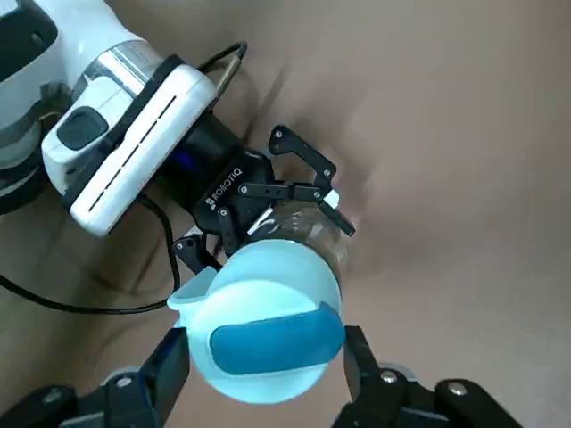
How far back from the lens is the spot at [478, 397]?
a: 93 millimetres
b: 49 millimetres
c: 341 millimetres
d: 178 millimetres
a
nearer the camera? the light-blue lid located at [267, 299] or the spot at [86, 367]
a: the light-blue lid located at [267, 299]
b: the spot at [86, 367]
a
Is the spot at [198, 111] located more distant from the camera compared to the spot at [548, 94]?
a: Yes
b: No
b
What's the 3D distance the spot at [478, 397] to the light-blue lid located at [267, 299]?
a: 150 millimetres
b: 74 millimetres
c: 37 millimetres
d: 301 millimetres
b
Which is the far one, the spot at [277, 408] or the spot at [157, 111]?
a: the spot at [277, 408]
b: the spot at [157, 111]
a
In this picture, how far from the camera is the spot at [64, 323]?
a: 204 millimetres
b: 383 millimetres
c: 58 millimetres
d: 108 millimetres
b
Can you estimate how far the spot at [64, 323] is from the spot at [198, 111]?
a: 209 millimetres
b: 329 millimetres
b
